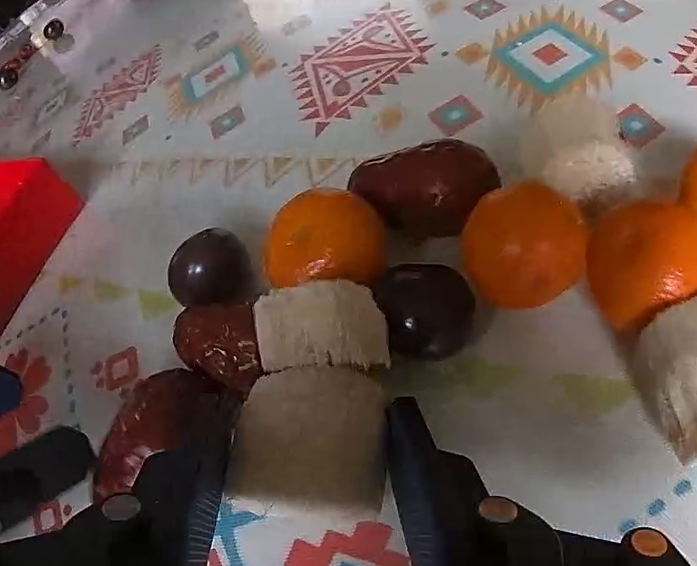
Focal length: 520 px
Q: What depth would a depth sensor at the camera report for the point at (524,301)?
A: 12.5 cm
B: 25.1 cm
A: A
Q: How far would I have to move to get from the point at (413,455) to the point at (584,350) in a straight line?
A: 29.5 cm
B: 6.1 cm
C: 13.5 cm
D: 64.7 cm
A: B
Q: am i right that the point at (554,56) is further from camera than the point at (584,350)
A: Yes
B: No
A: A
